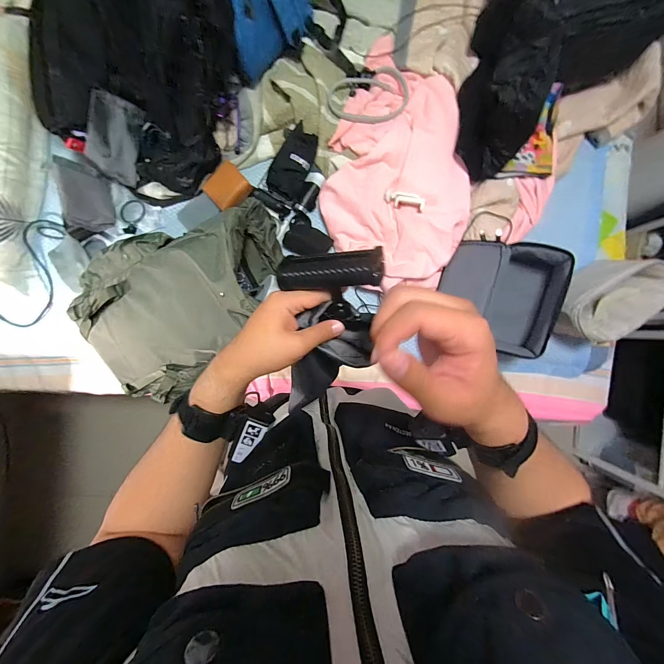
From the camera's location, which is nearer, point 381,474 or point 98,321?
point 381,474

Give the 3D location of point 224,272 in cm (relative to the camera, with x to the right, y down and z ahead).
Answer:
(-21.2, -11.7, 60.7)

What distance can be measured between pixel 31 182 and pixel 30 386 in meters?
0.548

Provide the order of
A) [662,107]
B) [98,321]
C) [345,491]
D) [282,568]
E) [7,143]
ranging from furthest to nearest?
1. [662,107]
2. [7,143]
3. [98,321]
4. [345,491]
5. [282,568]

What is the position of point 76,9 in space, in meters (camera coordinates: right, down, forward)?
(-0.576, -0.727, 0.695)

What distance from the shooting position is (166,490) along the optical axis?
323 mm

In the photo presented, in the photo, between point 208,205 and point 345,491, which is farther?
point 208,205

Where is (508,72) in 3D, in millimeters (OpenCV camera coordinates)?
(376, -551, 655)

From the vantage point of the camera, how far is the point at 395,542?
22.6cm

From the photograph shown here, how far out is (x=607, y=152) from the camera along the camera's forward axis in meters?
0.857

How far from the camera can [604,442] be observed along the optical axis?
4.511 ft

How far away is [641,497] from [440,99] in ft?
5.249

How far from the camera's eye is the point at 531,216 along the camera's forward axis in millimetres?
812

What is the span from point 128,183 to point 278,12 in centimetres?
55.2

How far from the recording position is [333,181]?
79.4 centimetres

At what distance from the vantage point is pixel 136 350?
0.697 meters

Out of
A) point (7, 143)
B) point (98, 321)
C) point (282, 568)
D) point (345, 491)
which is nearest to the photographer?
point (282, 568)

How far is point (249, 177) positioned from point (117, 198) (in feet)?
1.177

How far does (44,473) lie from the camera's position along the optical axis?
4.297ft

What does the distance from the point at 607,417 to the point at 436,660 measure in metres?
1.699

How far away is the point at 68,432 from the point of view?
133.2cm

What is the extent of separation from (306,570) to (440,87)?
979 mm

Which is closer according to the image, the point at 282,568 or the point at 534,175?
the point at 282,568
